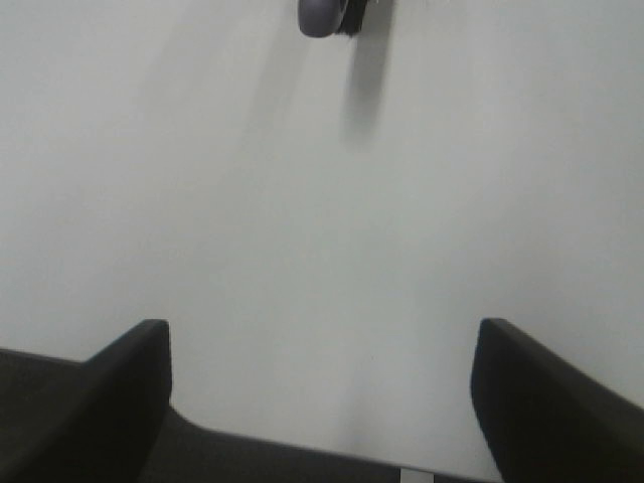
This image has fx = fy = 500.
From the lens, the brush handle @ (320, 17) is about 30.2 centimetres away.
